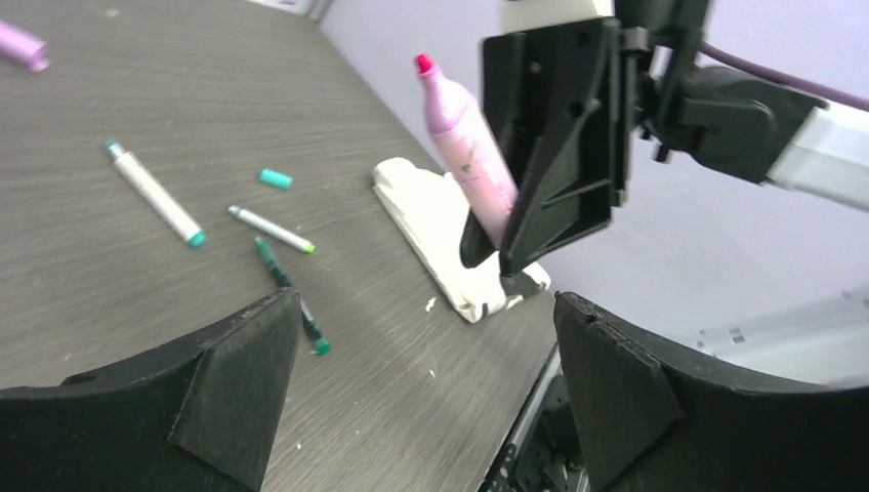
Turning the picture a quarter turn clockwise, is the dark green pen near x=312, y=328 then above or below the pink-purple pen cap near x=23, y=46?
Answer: below
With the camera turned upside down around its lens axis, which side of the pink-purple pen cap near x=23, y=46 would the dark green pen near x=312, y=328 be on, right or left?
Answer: left
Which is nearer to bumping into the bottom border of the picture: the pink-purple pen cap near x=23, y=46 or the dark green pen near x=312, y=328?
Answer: the dark green pen
